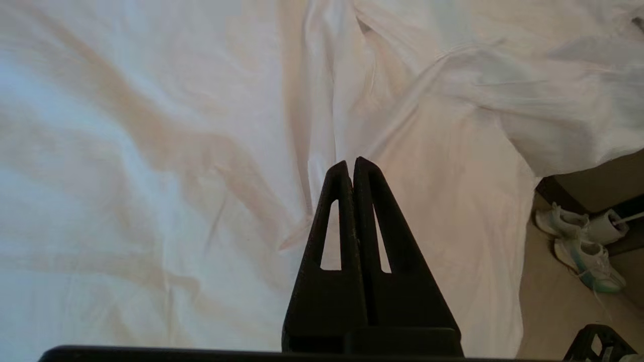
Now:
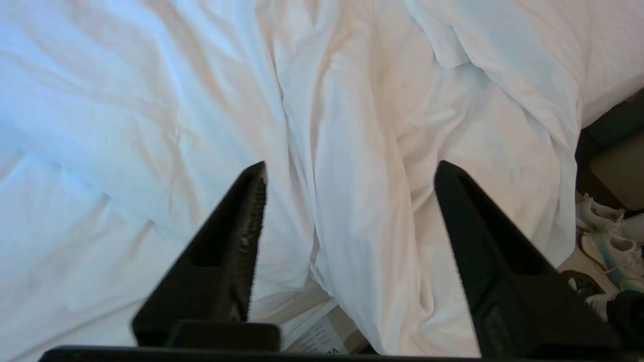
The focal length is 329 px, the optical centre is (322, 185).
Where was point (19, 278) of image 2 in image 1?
out of view
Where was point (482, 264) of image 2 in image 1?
on the gripper
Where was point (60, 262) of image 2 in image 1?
out of view
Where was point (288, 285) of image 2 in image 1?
out of view
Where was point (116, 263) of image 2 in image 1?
out of view
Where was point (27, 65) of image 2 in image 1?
out of view
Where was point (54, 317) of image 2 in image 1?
out of view
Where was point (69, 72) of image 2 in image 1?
out of view
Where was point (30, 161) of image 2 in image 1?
out of view
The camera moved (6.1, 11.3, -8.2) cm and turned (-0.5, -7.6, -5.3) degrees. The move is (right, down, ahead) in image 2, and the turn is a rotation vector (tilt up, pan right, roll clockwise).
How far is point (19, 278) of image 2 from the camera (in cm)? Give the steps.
Same point in image 1: out of view, so can't triangulate
Depth ≈ 29.6 cm
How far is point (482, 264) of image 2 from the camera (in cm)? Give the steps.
Same point in image 1: it moves with the camera, so can't triangulate
Depth ≈ 8.6 cm
